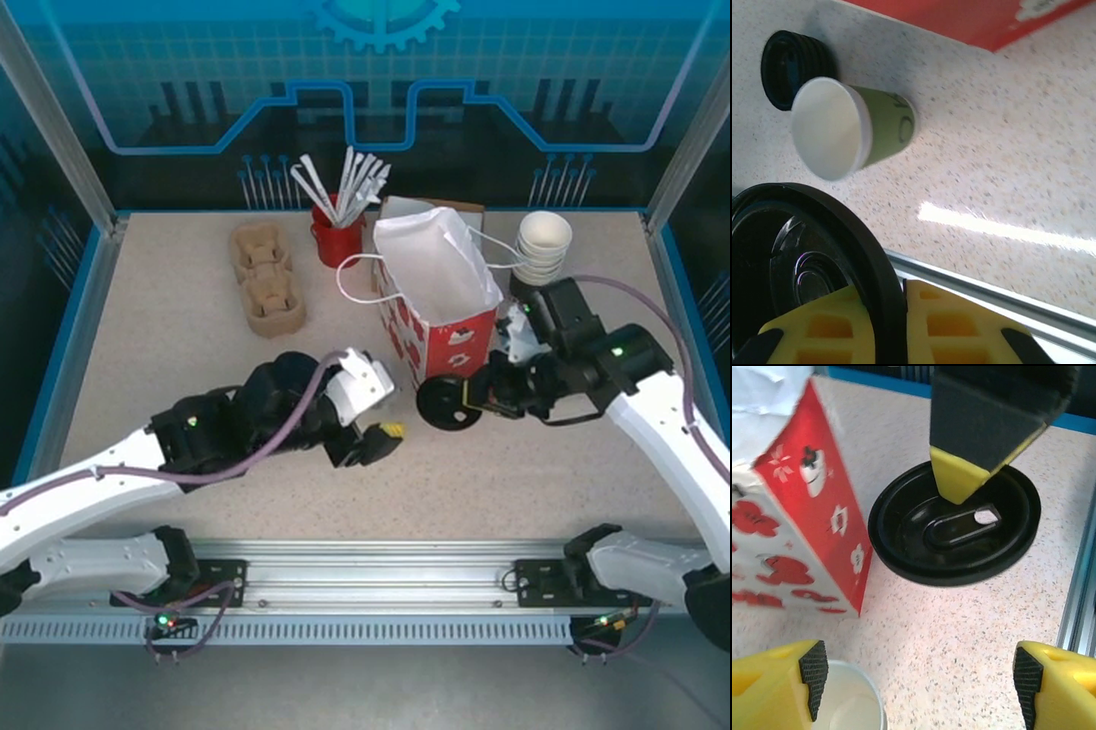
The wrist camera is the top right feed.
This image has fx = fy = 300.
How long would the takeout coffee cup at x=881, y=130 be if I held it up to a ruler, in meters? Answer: 0.111
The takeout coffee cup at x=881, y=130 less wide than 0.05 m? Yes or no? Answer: no
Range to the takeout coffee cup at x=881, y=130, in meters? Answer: 0.250
